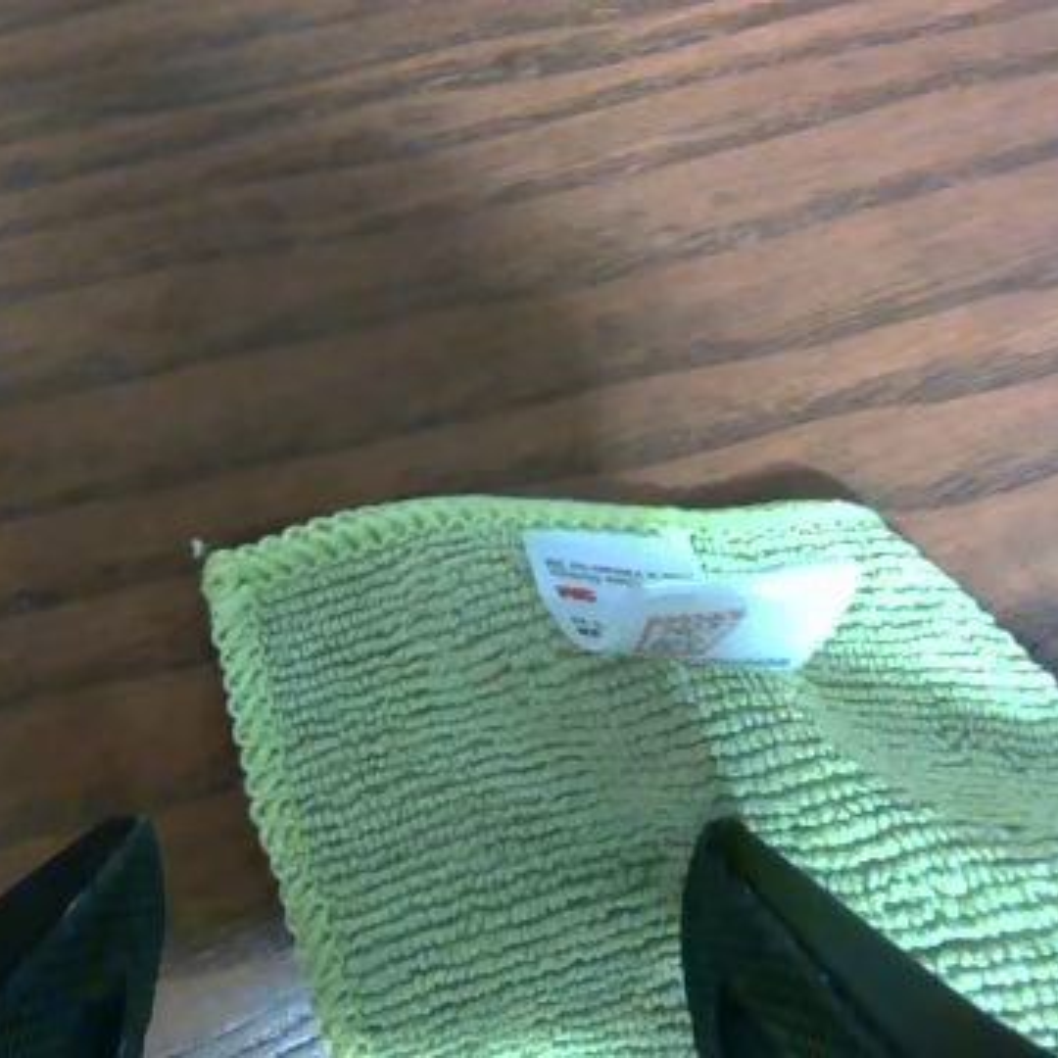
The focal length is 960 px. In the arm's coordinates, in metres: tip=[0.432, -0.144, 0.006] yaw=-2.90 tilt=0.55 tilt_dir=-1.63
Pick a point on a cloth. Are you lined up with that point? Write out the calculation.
Cloth: at (498, 768)
Spot straight below the gripper: (400, 858)
Offset right in the picture ≈ 0.011 m
Offset up in the picture ≈ 0.010 m
Picture right, in the arm's axes = (cos(yaw), sin(yaw)) = (cos(-2.90), sin(-2.90)) = (-0.971, -0.239)
Picture up, in the arm's axes = (-sin(yaw), cos(yaw)) = (0.239, -0.971)
Move = offset right · picture right + offset up · picture up = 0.011 · (-0.971, -0.239) + 0.010 · (0.239, -0.971) = (-0.008, -0.012) m
Goal = tip + move = (0.432, -0.144) + (-0.008, -0.012) = (0.424, -0.156) m
Distance to move = √((-0.008)² + (-0.012)²) = 0.014 m
Lined up (within 0.02 m)? 0.014 < 0.02, so yes
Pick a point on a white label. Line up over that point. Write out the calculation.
White label: at (633, 601)
Spot straight below the gripper: (400, 858)
Offset right in the picture ≈ 0.026 m
Offset up in the picture ≈ 0.027 m
Picture right, in the arm's axes = (cos(yaw), sin(yaw)) = (cos(-2.90), sin(-2.90)) = (-0.971, -0.239)
Picture up, in the arm's axes = (-sin(yaw), cos(yaw)) = (0.239, -0.971)
Move = offset right · picture right + offset up · picture up = 0.026 · (-0.971, -0.239) + 0.027 · (0.239, -0.971) = (-0.019, -0.032) m
Goal = tip + move = (0.432, -0.144) + (-0.019, -0.032) = (0.413, -0.176) m
Distance to move = √((-0.019)² + (-0.032)²) = 0.037 m
Lined up before moving (within 0.02 m)? 0.037 ≥ 0.02, so no
